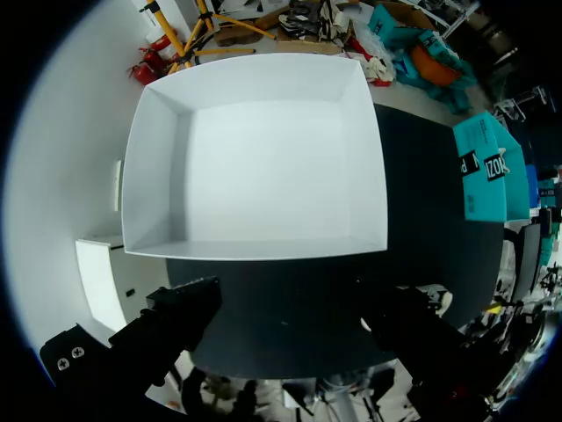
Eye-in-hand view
the point at (435, 160) → the point at (189, 127) length (metres): 0.598
distance from camera to the point at (435, 160) (metres): 0.346
farther item, the point at (183, 147) vs the point at (150, 119): point at (183, 147)
closest to lens, the point at (416, 189) or the point at (157, 202): point at (157, 202)
the point at (189, 127) depth (metres): 0.337
